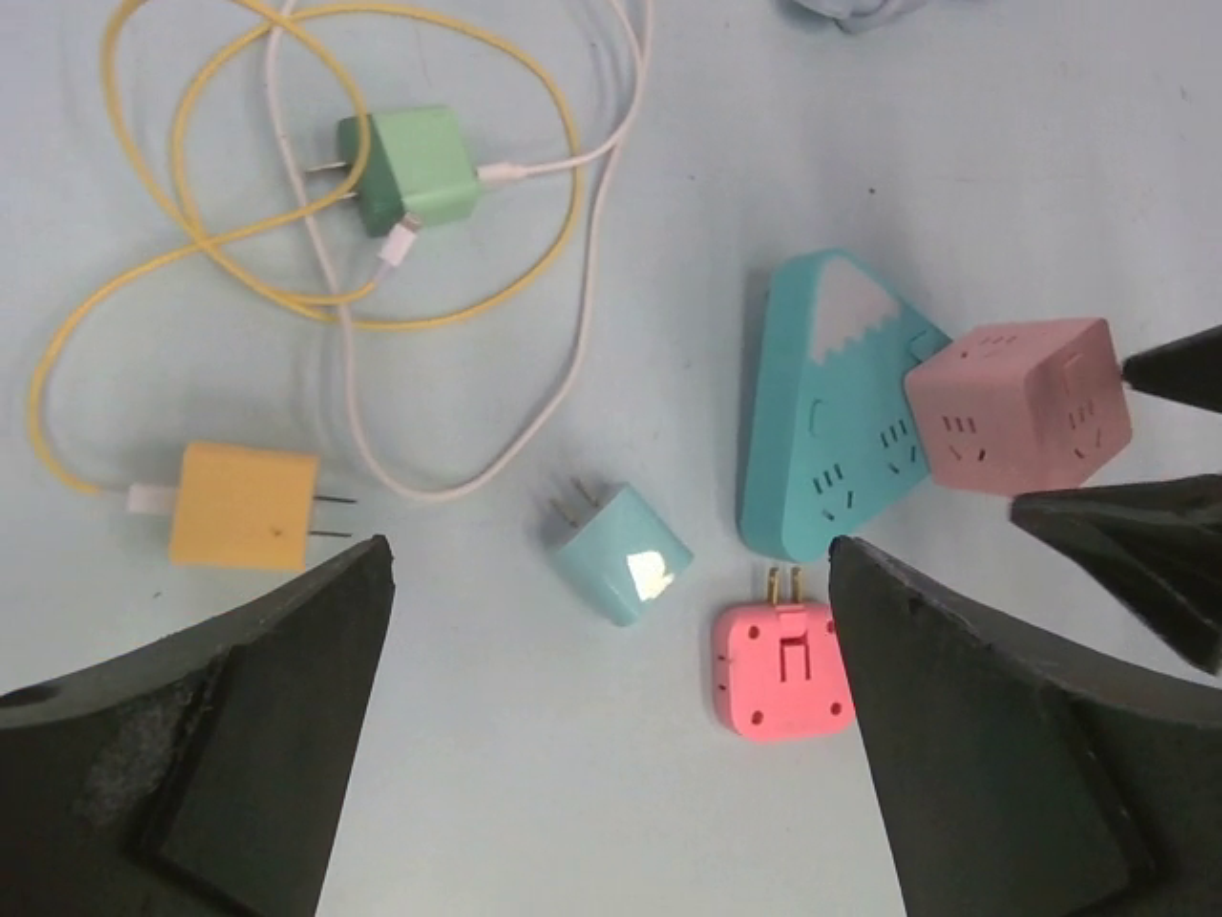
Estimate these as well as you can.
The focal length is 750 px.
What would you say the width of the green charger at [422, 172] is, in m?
0.042 m.
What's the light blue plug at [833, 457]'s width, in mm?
72 mm.
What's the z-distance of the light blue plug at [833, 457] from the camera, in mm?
321 mm.
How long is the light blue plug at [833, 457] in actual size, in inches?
4.9 in.
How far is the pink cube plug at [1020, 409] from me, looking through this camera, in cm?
28.8 cm.
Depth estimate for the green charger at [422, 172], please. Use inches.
11.2 in.
